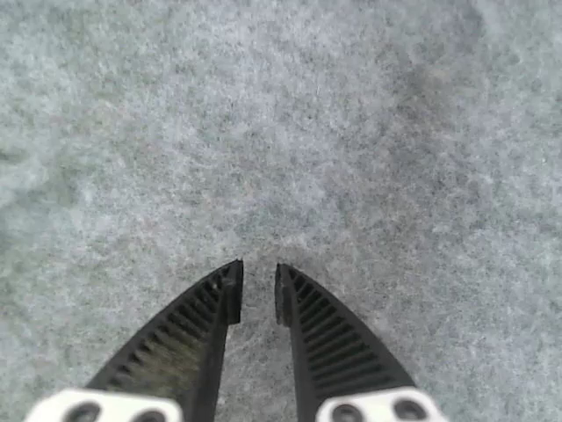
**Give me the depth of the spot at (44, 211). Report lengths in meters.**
0.126 metres

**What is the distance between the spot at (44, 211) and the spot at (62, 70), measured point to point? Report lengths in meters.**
0.046 metres

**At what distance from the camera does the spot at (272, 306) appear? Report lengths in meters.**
0.134 metres

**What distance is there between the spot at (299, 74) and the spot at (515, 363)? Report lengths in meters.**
0.132 metres

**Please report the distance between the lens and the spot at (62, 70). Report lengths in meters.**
0.130 metres

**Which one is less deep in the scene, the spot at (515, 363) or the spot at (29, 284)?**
the spot at (29, 284)

